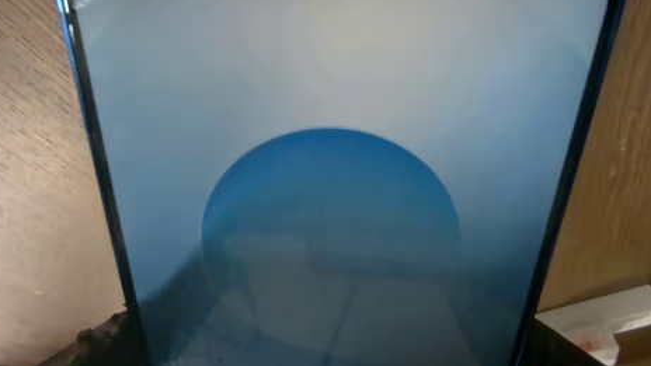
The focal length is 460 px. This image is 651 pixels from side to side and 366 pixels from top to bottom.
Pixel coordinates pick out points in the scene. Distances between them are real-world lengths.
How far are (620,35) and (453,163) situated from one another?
158 millimetres

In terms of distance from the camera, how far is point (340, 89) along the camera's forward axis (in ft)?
0.214

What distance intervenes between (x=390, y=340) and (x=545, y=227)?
35 millimetres

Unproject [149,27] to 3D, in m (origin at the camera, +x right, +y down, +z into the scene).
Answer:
(-0.024, -0.021, 0.063)

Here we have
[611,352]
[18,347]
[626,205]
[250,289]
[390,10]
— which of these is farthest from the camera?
[611,352]

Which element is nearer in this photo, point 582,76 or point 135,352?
point 582,76

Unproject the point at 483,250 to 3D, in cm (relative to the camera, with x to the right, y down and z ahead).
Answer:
(2.6, 1.1, 7.5)

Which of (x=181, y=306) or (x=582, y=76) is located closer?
(x=582, y=76)

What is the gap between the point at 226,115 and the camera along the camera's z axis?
68 mm

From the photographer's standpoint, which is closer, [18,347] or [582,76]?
[582,76]

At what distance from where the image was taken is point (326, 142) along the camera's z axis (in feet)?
0.226

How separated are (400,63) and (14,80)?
155mm

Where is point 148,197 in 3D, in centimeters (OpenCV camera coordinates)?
(-2.8, 0.2, 7.4)

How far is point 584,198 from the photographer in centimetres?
27.6

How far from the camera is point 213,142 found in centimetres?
7.0

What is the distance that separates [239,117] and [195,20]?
14mm

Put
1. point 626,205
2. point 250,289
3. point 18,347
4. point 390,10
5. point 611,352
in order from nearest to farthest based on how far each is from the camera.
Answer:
1. point 390,10
2. point 250,289
3. point 626,205
4. point 18,347
5. point 611,352

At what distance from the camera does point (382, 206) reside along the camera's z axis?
0.073 metres

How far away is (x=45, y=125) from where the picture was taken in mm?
178

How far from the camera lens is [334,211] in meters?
0.074

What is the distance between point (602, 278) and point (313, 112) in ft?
1.377

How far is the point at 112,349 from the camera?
0.255 feet

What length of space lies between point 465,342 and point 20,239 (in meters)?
0.237
